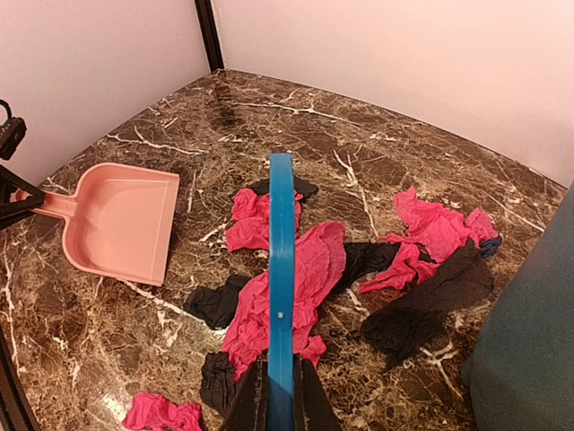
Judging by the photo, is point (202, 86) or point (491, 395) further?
point (202, 86)

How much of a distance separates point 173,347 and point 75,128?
54.4 cm

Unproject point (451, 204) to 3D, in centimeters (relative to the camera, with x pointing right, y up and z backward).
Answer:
(22.6, 1.6, -35.8)

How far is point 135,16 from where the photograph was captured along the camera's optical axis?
0.546 meters

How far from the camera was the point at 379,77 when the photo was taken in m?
0.515

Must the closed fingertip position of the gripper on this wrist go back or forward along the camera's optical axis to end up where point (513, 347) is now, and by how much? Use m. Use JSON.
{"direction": "forward", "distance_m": 0.043}

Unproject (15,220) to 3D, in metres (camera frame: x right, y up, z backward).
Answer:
(-0.316, -0.005, -0.276)

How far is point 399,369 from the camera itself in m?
0.238

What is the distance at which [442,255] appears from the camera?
281mm

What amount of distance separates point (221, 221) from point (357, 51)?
40.7 cm

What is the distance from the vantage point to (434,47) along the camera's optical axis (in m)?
0.410

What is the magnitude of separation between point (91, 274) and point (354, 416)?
1.121ft

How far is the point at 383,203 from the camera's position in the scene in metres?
0.372

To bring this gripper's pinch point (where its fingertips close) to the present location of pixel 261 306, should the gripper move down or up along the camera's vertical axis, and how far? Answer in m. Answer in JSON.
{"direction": "down", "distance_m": 0.031}

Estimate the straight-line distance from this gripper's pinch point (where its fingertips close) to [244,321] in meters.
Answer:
0.189

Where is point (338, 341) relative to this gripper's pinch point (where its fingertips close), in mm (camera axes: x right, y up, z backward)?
(55, -63, -171)

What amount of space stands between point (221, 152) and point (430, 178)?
32.0 cm

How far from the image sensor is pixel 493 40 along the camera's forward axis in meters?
0.335

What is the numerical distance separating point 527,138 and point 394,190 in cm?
28.1

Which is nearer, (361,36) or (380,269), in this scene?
(380,269)

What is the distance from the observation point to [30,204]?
0.270 meters

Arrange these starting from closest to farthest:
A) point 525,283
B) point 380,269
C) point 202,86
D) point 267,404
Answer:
point 267,404, point 525,283, point 380,269, point 202,86

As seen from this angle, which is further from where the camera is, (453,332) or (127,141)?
(127,141)

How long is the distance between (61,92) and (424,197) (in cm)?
69.6

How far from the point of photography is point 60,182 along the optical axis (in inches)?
19.39

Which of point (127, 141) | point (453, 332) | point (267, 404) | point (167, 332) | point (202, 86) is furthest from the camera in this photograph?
point (202, 86)

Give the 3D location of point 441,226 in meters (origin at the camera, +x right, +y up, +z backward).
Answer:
(0.176, -0.011, -0.300)
